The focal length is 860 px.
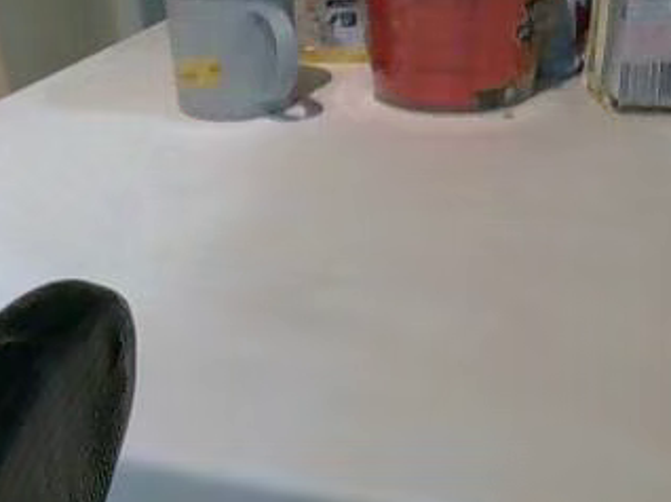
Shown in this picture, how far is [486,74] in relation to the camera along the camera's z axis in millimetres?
498

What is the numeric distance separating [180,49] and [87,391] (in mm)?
454

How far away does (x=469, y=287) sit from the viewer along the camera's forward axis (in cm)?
32.7

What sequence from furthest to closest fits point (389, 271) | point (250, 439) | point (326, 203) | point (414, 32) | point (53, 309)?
point (414, 32) → point (326, 203) → point (389, 271) → point (250, 439) → point (53, 309)

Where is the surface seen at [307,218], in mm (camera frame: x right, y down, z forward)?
(-13, -15, 391)

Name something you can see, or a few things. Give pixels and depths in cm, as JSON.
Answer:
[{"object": "grey mug", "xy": [235, 41], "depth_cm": 49.8}, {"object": "red bowl", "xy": [456, 28], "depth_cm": 48.2}, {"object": "white table", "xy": [370, 298], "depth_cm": 32.3}]

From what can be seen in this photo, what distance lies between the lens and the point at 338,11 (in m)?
0.61

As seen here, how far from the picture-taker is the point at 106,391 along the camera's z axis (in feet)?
0.30

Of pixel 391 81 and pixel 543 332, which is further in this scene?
pixel 391 81

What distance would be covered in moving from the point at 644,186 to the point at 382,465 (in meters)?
0.23

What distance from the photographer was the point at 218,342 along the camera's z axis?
301 millimetres

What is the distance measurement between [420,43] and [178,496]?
1.076 ft

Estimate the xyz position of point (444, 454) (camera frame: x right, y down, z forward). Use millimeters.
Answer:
(31, 58, 244)

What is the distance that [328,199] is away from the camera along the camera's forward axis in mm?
411

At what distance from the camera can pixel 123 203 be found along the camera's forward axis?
41.7cm

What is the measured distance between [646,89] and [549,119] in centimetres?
5.6

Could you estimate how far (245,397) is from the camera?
0.27 meters

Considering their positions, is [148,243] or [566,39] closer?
[148,243]
